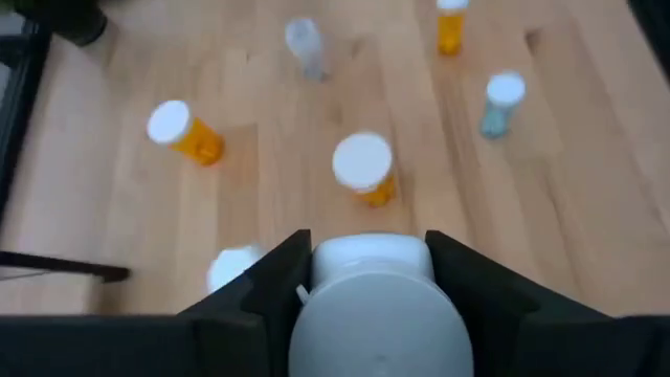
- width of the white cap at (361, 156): 45 millimeters
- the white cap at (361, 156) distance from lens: 255 millimeters
